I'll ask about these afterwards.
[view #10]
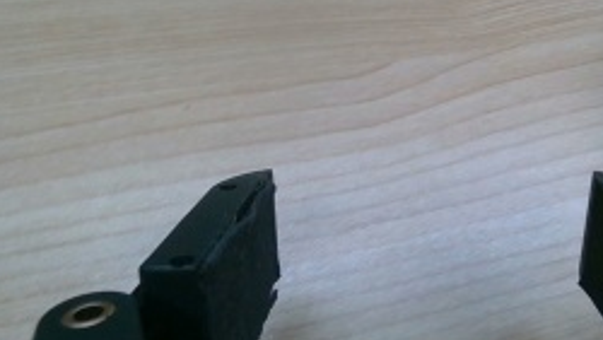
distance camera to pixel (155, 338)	2.8 inches
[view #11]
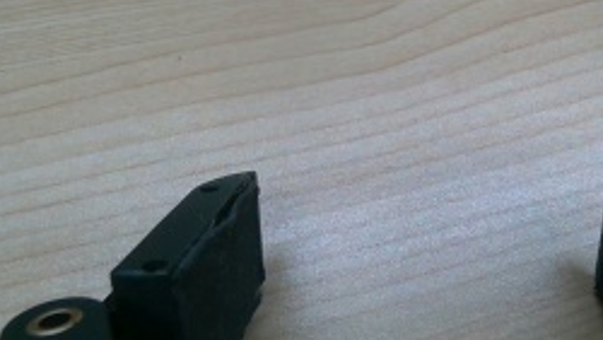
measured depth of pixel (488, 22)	5.4 inches
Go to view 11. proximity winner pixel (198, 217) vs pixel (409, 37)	Pixel (198, 217)
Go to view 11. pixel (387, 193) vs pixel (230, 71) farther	Pixel (230, 71)
